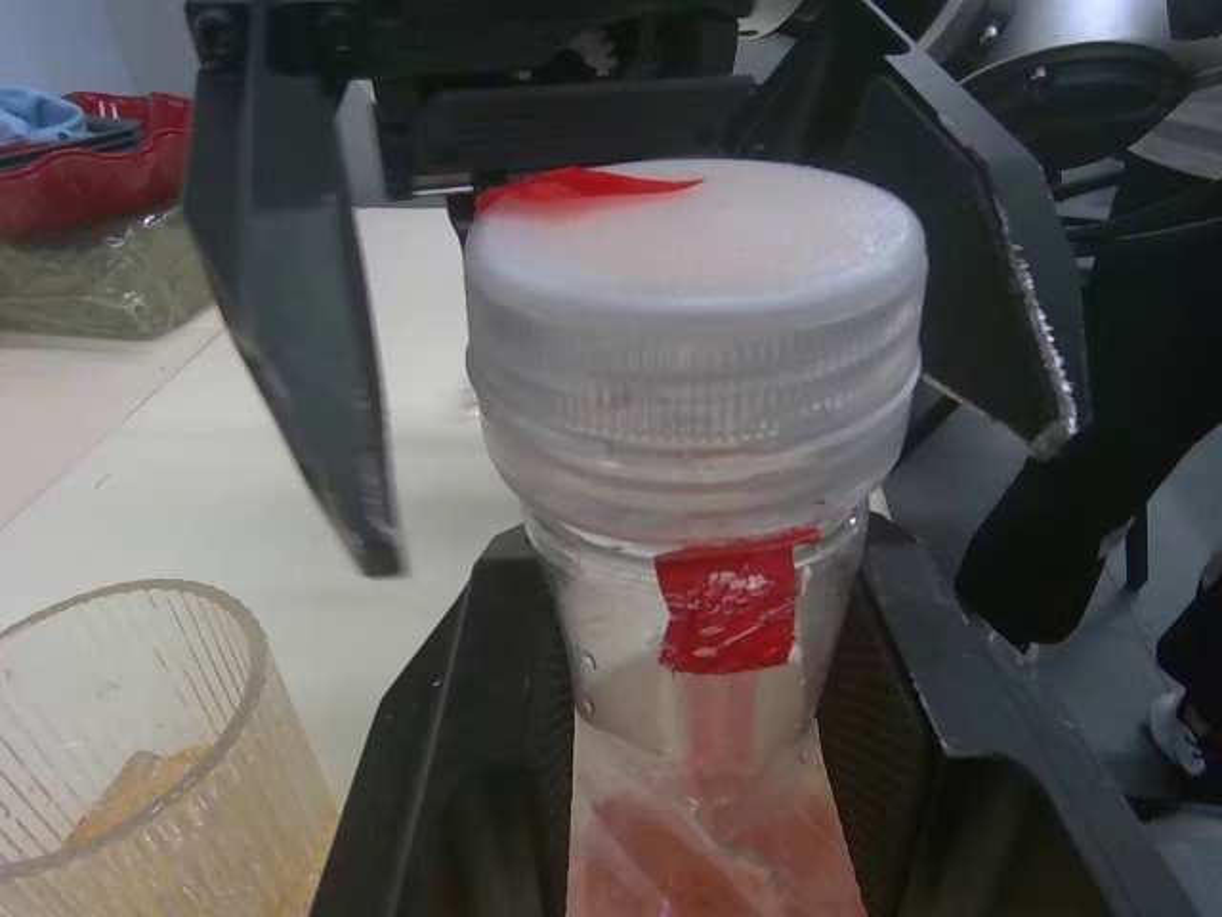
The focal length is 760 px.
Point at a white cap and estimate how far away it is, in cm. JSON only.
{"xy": [694, 362], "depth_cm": 5.2}
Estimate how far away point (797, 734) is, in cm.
7.5
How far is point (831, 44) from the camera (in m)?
0.105
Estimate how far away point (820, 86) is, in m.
0.108
